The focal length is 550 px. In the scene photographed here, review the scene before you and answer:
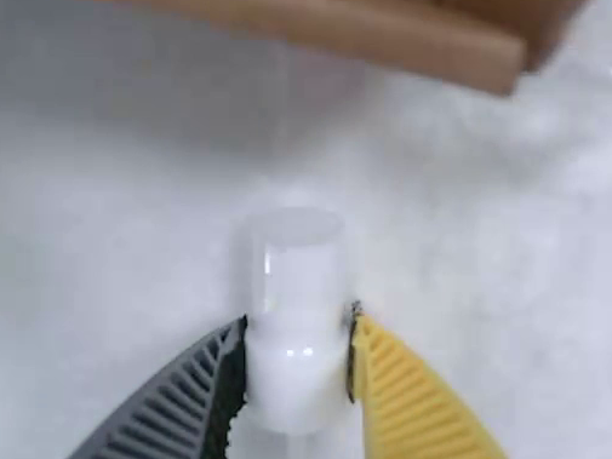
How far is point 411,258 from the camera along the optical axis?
0.123m

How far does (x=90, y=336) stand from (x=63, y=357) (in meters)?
0.010

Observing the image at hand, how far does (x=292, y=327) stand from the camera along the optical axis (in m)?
0.112

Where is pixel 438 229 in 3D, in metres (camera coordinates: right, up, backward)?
(0.029, 0.000, -0.120)

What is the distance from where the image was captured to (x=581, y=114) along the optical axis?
0.111m

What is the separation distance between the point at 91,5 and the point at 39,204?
1.72 inches

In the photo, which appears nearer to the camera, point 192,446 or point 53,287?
point 192,446

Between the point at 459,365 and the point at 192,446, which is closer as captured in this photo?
the point at 192,446

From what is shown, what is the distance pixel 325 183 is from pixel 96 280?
5.8cm

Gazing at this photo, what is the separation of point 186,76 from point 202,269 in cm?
4.2

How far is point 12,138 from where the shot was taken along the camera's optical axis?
116mm

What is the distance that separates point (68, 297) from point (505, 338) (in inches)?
4.11

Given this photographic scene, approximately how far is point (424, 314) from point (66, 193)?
0.280 ft

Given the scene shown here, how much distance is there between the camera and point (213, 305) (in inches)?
5.08

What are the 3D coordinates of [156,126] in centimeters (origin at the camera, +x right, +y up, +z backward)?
(-3.1, 2.1, -11.4)

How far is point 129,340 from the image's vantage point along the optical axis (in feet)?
0.437

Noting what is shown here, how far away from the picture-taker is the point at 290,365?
0.369 feet

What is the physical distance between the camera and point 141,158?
11.7 centimetres

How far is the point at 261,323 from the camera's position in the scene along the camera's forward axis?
115 millimetres

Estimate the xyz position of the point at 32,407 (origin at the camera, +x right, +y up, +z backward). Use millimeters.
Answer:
(-71, -46, -141)
